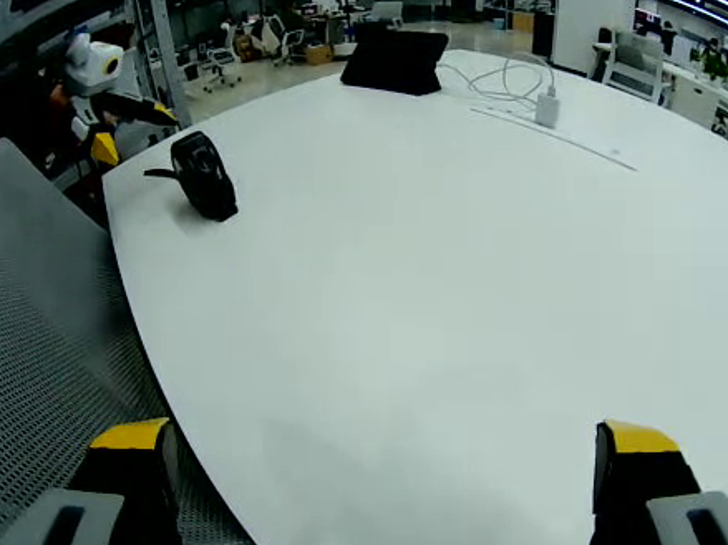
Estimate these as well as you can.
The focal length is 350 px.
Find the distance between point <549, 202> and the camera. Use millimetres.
333 millimetres.

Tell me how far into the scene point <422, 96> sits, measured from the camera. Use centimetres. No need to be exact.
61 centimetres.

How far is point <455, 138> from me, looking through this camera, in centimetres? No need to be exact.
46 centimetres.

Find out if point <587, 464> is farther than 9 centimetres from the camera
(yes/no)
Yes.

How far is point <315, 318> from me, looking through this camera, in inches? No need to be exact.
10 inches.

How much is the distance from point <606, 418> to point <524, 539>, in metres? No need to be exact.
0.09 metres.

